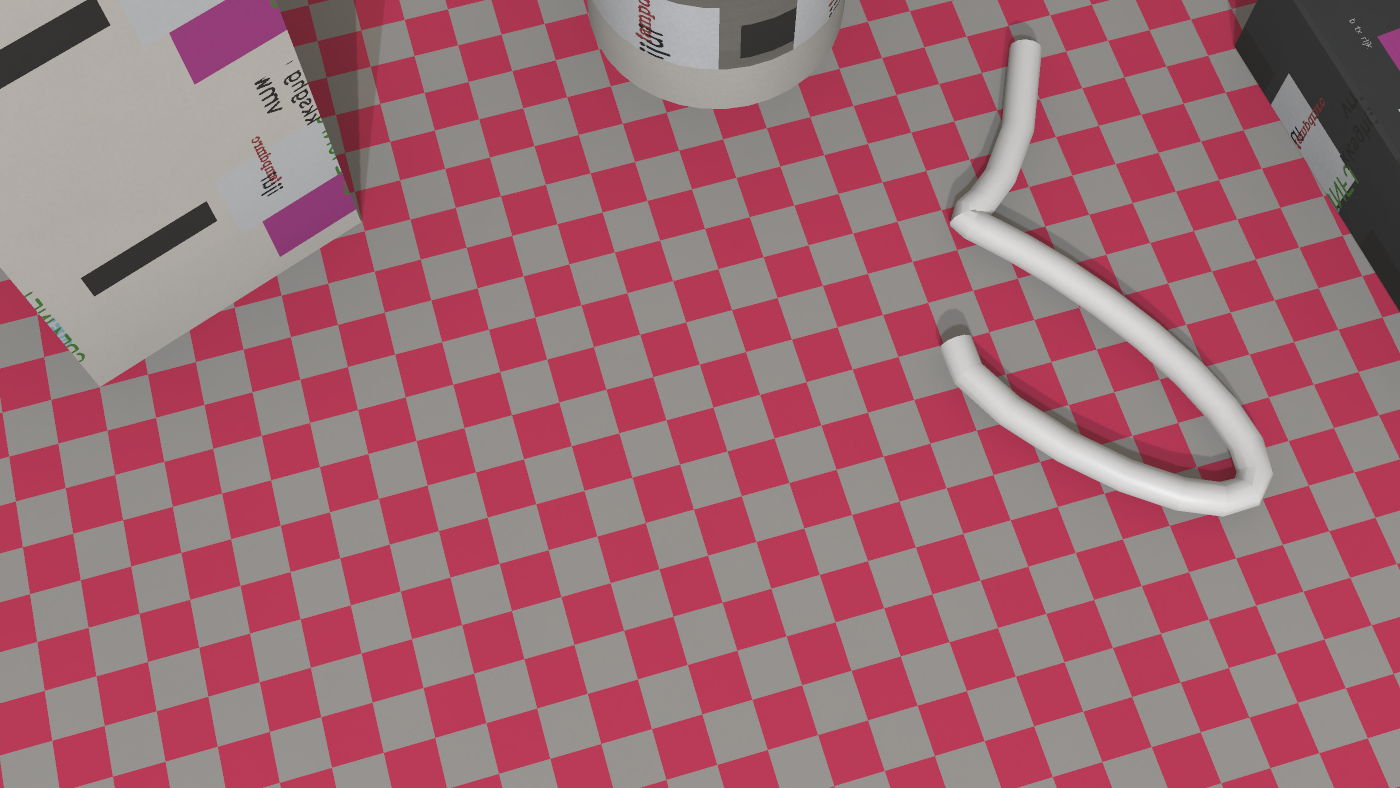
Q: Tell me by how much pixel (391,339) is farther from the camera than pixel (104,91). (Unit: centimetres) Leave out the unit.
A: 7.0
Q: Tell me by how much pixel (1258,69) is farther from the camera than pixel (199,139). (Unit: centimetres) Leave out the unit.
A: 6.4
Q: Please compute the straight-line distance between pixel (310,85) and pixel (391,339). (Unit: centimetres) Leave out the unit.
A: 6.2
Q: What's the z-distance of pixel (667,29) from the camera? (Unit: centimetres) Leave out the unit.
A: 33.8
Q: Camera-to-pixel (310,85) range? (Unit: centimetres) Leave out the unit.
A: 36.4
